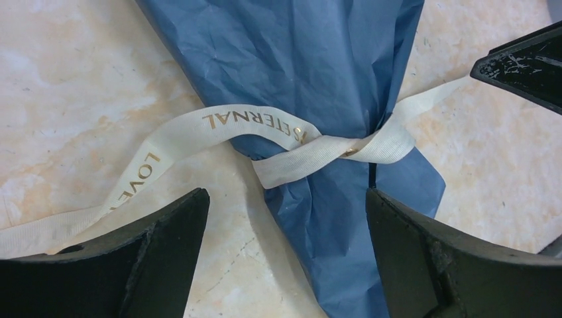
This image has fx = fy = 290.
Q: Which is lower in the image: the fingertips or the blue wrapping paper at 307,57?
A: The fingertips are lower in the image.
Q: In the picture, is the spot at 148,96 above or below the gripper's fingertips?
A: In the picture, the spot at 148,96 is above the gripper's fingertips.
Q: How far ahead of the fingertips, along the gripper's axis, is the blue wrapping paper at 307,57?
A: Still 0.075 m.
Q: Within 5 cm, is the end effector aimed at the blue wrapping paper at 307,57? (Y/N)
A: Y
